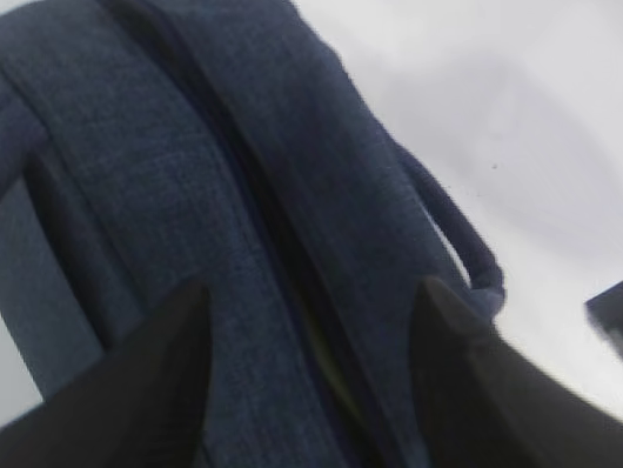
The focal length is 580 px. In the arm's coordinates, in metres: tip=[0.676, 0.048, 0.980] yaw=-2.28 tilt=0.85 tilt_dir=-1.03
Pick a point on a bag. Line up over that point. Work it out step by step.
Bag: at (174, 135)
Where the gripper would land: (167, 394)
Gap right in the image ~ -0.030 m
Gap up in the image ~ 0.059 m
Image right, in the arm's axes = (cos(yaw), sin(yaw)) = (cos(-2.28), sin(-2.28)) = (-0.651, -0.759)
Image up, in the arm's axes = (-sin(yaw), cos(yaw)) = (0.759, -0.651)
Move = gap right * image right + gap up * image up = -0.030 * (-0.651, -0.759) + 0.059 * (0.759, -0.651) = (0.064, -0.016) m
Target = tip + move = (0.676, 0.048) + (0.064, -0.016) = (0.740, 0.032) m
Distance to move = sqrt(0.064**2 + (-0.016)**2) = 0.066 m
Lined up before the move (within 0.02 m)? 0.066 >= 0.02, so no
